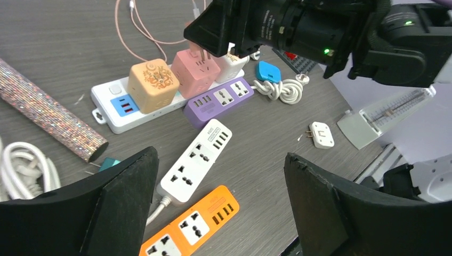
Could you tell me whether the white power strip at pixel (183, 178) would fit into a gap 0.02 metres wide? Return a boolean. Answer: false
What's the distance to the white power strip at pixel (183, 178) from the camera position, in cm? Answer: 34.8 centimetres
